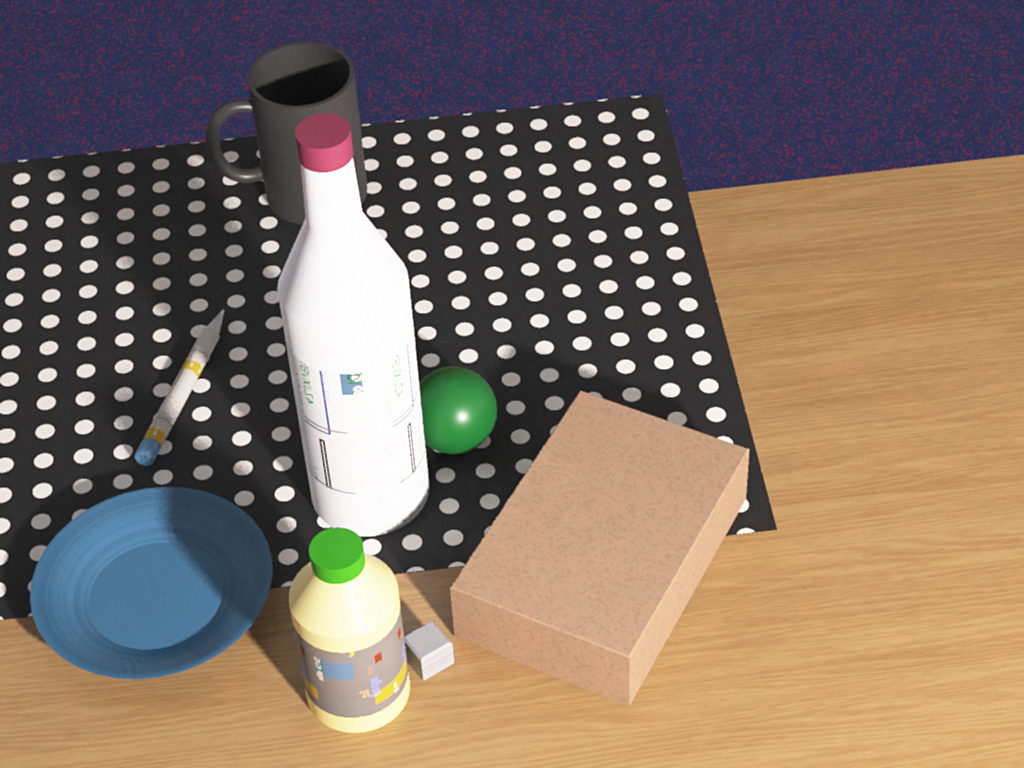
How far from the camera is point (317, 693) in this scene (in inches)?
47.78

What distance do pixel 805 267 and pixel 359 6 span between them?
1408 millimetres

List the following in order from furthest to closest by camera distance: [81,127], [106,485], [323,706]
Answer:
[81,127], [106,485], [323,706]

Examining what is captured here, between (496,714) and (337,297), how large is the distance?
264 mm

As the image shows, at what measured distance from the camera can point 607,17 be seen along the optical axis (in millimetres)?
2730

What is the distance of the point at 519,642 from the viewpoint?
1243 mm

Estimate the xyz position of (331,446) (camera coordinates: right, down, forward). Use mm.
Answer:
(-109, 38, 1272)

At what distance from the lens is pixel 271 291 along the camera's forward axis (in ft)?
4.874

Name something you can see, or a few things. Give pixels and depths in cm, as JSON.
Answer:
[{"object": "plate", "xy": [151, 583], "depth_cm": 130.6}, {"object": "marker", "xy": [179, 392], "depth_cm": 140.5}]

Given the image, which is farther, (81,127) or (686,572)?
(81,127)

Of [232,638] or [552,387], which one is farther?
[552,387]

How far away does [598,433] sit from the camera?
131.6 cm

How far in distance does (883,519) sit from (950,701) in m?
0.140

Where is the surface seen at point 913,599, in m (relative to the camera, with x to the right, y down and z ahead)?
(0.245, 0.132, 1.282)

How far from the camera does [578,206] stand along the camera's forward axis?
153.5cm

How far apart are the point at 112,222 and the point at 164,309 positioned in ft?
0.342

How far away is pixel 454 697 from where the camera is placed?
124.5 centimetres

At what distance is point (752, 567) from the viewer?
4.276 ft
